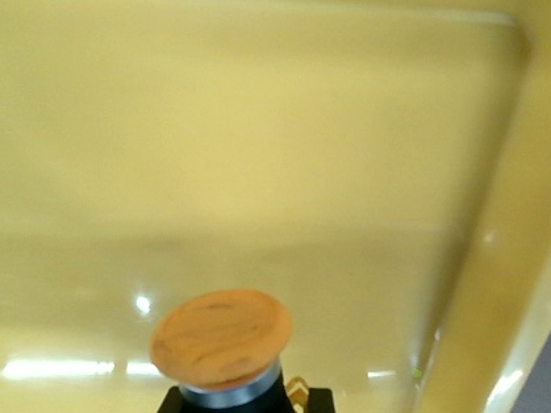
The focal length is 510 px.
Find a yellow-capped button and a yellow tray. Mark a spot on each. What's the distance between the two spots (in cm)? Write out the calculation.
Yellow-capped button: pixel (221, 340), depth ~ 14.5 cm
Yellow tray: pixel (192, 113), depth ~ 15.4 cm
Offset in the image plane ~ 6.7 cm
Depth offset = 15.4 - 14.5 = 0.9 cm
Total distance = sqrt(offset in the image plane**2 + depth offset**2) = sqrt(6.7**2 + 0.9**2) = 6.8 cm
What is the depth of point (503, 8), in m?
0.134
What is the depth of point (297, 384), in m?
0.161
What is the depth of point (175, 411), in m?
0.141
